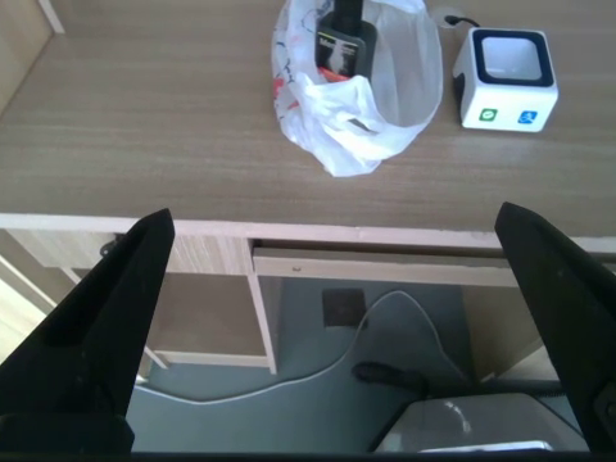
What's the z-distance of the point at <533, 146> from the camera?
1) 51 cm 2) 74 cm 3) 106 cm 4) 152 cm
1) 51 cm
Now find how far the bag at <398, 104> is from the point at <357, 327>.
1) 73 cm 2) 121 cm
1) 73 cm
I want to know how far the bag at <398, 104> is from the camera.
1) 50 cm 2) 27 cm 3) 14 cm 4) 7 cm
1) 50 cm
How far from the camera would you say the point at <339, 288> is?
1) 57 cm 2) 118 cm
2) 118 cm
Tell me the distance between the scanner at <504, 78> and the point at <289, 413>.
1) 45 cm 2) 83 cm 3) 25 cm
2) 83 cm
